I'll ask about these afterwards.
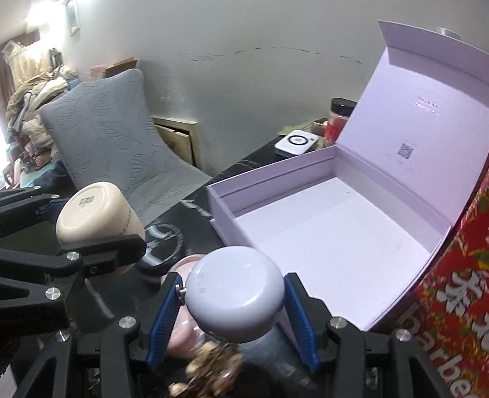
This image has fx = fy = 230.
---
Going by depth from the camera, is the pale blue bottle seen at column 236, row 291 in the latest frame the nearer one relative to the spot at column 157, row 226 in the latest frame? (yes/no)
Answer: yes
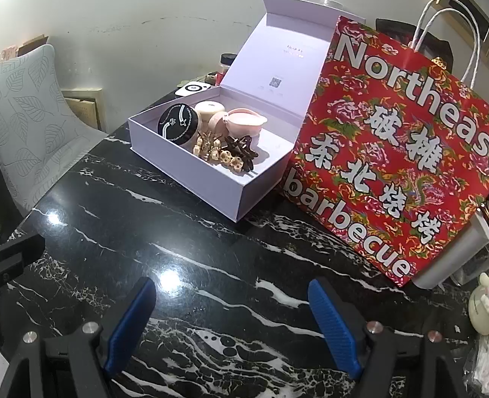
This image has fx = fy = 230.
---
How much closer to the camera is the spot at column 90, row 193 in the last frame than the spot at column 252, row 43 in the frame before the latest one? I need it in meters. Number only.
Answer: 0.275
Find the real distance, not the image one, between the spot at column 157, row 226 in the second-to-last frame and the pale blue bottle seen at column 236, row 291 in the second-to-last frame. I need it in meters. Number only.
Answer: 0.194
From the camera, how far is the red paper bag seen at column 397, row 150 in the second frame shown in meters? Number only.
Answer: 0.206
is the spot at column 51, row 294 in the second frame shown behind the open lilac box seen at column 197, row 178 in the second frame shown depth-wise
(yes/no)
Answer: no
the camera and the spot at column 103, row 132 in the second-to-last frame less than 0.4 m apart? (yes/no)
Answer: no
